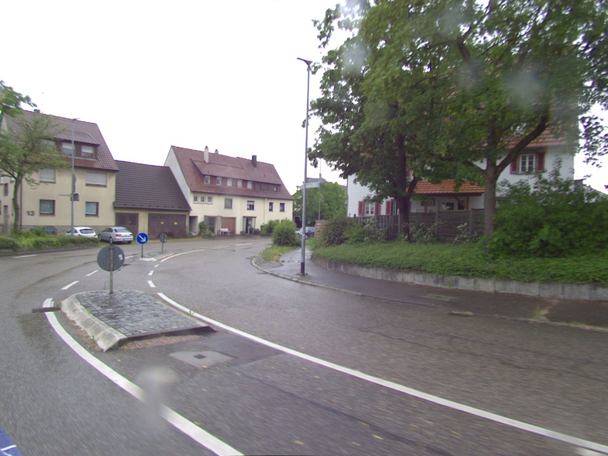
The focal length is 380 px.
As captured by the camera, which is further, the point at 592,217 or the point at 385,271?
the point at 385,271

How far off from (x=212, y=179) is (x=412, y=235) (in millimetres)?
33833

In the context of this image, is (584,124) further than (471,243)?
No

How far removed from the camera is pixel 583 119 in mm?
10525

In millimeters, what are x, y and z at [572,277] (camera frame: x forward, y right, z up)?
(9544, 6398, -1151)

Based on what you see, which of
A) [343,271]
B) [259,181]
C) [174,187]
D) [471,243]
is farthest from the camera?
[259,181]

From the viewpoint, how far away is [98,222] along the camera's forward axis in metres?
35.7

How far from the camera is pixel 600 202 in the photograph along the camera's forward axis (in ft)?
37.6

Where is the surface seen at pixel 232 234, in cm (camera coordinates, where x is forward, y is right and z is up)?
(4882, -939, -84)

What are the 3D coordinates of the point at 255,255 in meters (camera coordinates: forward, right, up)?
(24.28, -3.14, -1.75)

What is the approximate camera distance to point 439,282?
1163 centimetres

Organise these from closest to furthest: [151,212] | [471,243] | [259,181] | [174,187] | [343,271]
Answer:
[471,243]
[343,271]
[151,212]
[174,187]
[259,181]

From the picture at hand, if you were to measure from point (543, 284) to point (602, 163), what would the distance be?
18.8ft

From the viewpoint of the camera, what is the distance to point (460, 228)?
48.4 feet

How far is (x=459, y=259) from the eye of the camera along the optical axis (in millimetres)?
11632

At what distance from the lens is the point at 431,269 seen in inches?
470

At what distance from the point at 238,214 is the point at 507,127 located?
134 feet

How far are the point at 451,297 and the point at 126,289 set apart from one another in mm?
8787

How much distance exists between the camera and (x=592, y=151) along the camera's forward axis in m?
12.6

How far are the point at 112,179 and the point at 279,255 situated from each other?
2308 centimetres

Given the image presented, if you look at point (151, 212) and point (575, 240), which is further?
point (151, 212)

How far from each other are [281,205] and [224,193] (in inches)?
419

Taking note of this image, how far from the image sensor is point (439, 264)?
11795mm
